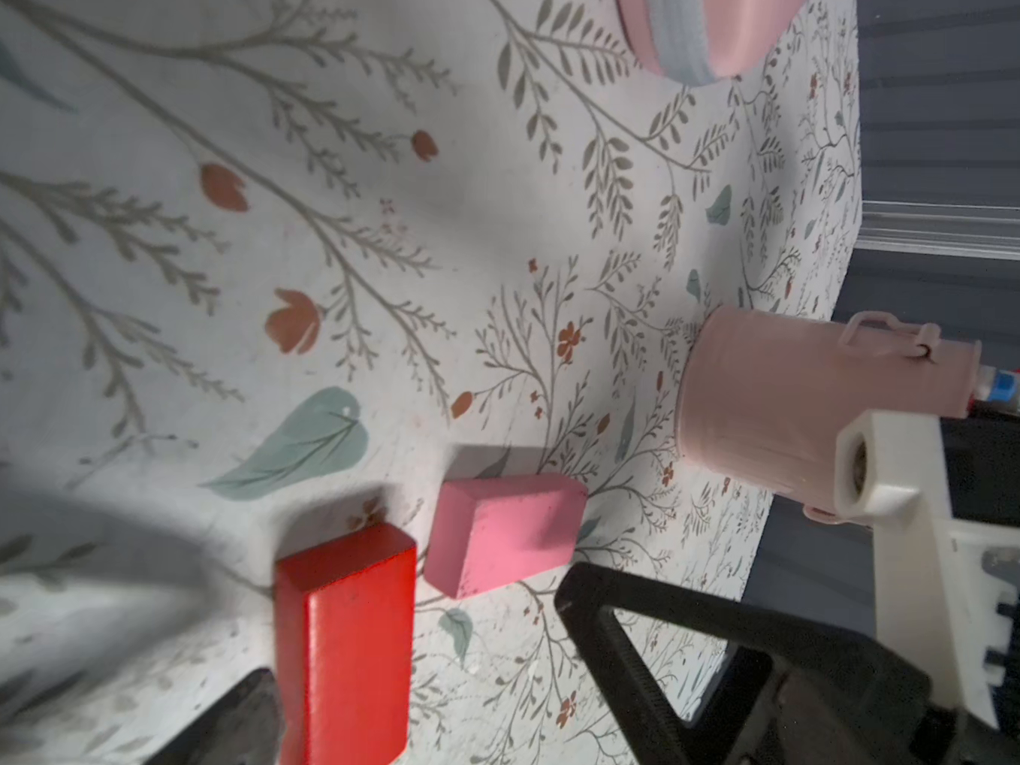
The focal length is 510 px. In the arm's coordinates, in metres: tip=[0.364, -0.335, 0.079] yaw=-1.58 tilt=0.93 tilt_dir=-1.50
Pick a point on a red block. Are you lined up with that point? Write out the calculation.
Red block: pixel (348, 663)
Going straight down, the gripper lands at: (394, 598)
Error right in the image ≈ -0.013 m
Error up in the image ≈ -0.007 m
Image right, in the arm's axes = (cos(yaw), sin(yaw)) = (cos(-1.58), sin(-1.58)) = (-0.009, -1.000)
Image up, in the arm's axes = (-sin(yaw), cos(yaw)) = (1.000, -0.009)
Move = error right * image right + error up * image up = -0.013 * (-0.009, -1.000) + (-0.007) * (1.000, -0.009) = (-0.007, 0.013) m
Target = tip + move = (0.364, -0.335) + (-0.007, 0.013) = (0.357, -0.322) m
Length of the move = sqrt((-0.007)^2 + 0.013^2) = 0.015 m
Lined up (within 0.02 m)? 0.015 < 0.02, so yes
